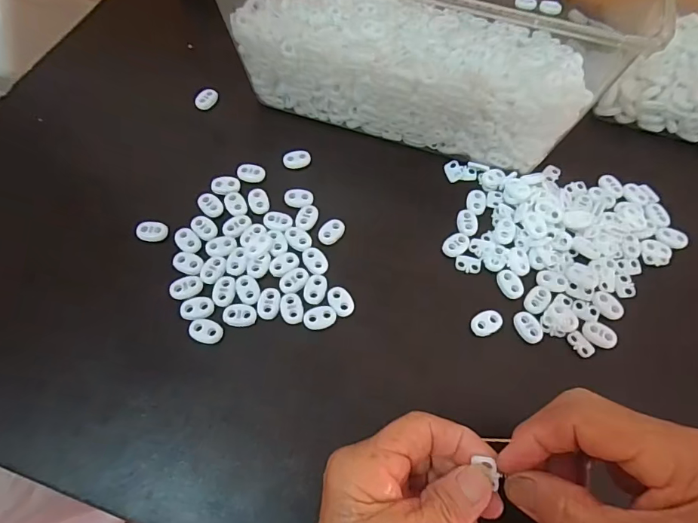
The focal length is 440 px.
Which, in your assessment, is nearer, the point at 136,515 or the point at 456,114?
the point at 136,515

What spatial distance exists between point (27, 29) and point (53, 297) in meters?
0.407

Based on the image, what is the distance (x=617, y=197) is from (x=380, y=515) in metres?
0.312

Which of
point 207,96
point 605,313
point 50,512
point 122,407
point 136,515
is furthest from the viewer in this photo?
point 50,512

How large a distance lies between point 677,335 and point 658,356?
2.5cm

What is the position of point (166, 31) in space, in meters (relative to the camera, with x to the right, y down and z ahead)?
(-0.182, -0.230, 0.440)

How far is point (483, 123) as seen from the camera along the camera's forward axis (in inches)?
12.96

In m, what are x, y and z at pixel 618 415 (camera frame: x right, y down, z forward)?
(0.110, 0.063, 0.180)

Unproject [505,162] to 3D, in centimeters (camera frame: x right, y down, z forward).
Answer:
(12.7, -8.1, 35.8)

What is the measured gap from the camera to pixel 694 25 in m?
0.433

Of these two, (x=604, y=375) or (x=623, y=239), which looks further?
(x=623, y=239)

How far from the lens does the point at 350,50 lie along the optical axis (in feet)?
1.067

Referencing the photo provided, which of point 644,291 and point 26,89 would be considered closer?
point 644,291

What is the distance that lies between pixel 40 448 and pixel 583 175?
438 millimetres

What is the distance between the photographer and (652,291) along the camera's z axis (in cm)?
32.2

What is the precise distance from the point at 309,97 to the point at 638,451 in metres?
0.326

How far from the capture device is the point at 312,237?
33.5cm

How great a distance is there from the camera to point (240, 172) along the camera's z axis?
35.9 cm

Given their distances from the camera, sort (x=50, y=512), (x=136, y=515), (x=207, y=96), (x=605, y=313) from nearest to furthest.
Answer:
(x=136, y=515)
(x=605, y=313)
(x=207, y=96)
(x=50, y=512)

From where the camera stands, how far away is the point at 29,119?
0.380 m

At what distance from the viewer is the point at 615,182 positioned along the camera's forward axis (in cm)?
36.4

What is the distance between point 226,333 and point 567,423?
0.692 feet

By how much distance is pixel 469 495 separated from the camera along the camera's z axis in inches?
8.06
